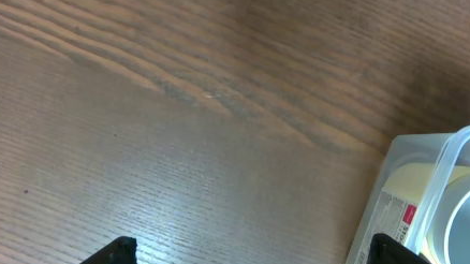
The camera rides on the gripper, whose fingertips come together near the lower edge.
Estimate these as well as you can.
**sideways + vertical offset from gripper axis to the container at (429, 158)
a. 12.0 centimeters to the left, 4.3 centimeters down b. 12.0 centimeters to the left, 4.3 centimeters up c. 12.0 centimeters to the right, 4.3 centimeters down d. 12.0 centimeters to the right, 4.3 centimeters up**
c

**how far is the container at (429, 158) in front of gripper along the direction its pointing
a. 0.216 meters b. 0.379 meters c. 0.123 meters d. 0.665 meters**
c

